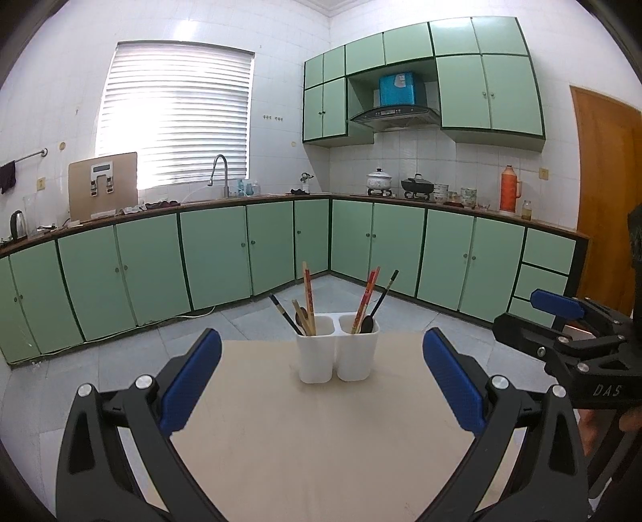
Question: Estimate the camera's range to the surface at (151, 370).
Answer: Measured from the camera, the surface at (151, 370) is 101.4 cm away.

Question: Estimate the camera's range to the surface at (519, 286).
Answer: Measured from the camera, the surface at (519, 286) is 123.2 cm away.

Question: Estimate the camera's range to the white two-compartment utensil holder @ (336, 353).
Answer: Measured from the camera, the white two-compartment utensil holder @ (336, 353) is 43.8 cm away.

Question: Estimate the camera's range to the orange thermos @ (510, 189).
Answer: Measured from the camera, the orange thermos @ (510, 189) is 125.6 cm away.

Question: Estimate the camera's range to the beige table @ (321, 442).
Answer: Measured from the camera, the beige table @ (321, 442) is 31.4 cm away.

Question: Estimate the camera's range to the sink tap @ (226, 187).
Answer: Measured from the camera, the sink tap @ (226, 187) is 194.0 cm away.

